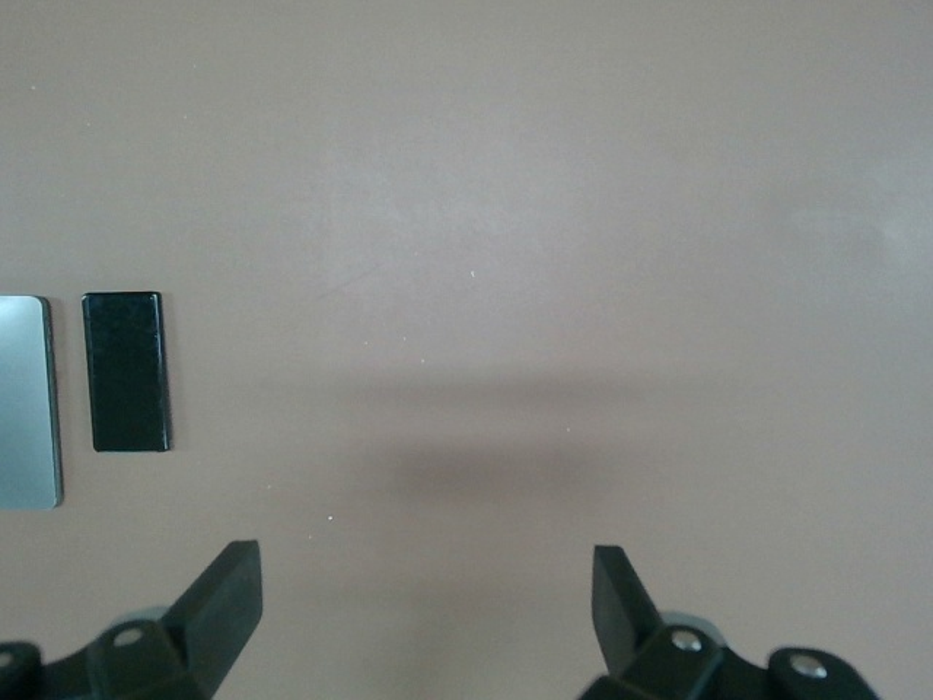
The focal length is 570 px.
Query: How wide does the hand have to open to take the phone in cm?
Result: 7.9
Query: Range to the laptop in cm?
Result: 54.5
